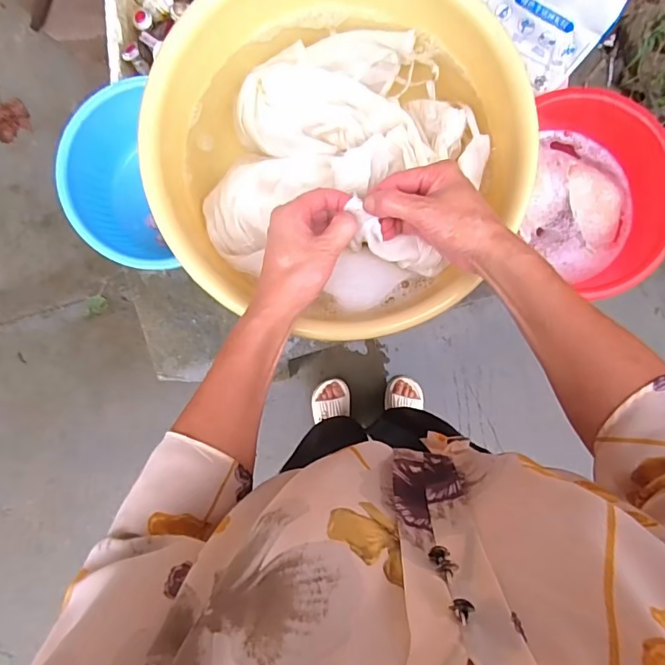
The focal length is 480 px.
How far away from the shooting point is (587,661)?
193 millimetres

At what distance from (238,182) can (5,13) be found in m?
1.610

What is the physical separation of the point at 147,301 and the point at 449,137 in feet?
2.462

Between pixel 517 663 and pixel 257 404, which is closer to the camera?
pixel 517 663

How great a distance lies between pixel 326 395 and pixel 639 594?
122.1 centimetres

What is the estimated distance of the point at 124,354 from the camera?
1.477 m

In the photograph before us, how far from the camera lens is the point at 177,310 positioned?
1.054 meters

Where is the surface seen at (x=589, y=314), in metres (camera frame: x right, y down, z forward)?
(0.198, -0.014, 0.370)

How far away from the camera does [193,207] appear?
522 millimetres

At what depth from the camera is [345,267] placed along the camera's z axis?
1.665 feet

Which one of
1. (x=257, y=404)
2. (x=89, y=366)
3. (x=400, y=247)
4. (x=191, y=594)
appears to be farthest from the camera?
(x=89, y=366)

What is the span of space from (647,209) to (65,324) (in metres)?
1.504

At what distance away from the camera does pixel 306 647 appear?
205mm

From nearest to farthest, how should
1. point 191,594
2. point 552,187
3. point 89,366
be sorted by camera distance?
point 191,594 < point 552,187 < point 89,366

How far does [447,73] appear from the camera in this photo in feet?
1.754

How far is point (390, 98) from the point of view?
21.31 inches

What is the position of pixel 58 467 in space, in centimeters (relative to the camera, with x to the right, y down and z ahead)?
(-82.9, 41.0, 145.5)

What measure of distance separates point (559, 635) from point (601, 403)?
20.2 centimetres

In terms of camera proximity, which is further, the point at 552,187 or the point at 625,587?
the point at 552,187

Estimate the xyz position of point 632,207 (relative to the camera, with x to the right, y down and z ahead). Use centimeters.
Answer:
(53.6, -22.3, 85.8)

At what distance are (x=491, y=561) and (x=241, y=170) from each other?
0.442 m

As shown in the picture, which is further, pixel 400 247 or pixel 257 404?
pixel 400 247

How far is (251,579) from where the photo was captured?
24.0 cm
